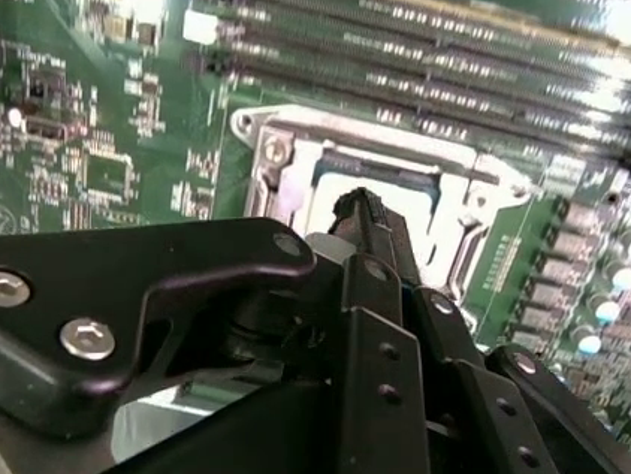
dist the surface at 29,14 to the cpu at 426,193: 14.1 centimeters
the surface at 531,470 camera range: 8.1 centimeters
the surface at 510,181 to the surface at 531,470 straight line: 13.5 centimeters
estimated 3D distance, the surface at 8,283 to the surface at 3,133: 15.8 centimeters
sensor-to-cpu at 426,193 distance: 19.9 centimeters
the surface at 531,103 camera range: 18.8 centimeters
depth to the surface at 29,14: 19.3 centimeters
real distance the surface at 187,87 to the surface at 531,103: 11.1 centimeters
